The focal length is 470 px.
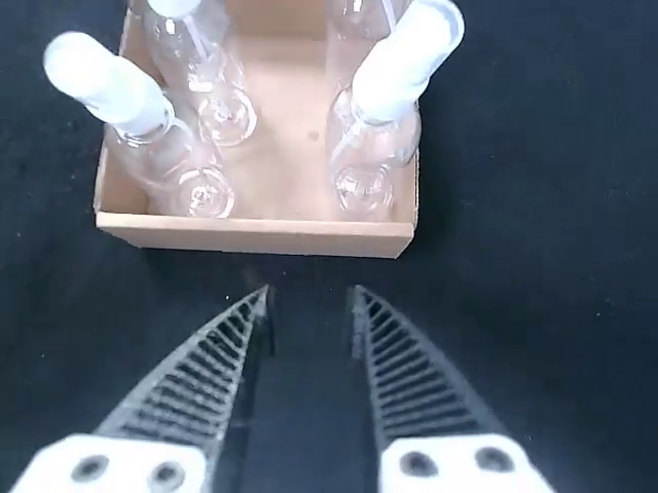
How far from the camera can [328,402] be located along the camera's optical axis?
0.25 m

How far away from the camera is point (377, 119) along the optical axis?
0.633ft

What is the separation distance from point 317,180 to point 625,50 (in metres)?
0.22

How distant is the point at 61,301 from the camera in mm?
274

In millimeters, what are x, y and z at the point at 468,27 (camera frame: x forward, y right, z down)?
(314, 97, -144)

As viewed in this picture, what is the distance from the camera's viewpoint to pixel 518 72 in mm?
303

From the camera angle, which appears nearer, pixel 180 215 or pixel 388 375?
pixel 388 375

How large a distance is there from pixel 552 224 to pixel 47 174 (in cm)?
31.2

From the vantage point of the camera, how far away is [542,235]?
0.902 feet

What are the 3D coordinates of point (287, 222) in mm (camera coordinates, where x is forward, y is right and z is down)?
(228, -18, -10)

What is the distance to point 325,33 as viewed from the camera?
0.978 ft

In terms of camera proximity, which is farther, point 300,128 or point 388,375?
point 300,128

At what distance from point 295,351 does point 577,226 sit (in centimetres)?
18.0

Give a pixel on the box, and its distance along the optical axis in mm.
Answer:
[256,233], 232 mm

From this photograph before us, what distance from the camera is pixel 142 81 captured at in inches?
7.05

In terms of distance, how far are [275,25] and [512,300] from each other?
0.22m

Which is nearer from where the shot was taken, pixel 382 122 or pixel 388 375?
pixel 388 375

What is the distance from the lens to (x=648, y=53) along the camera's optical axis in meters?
0.30
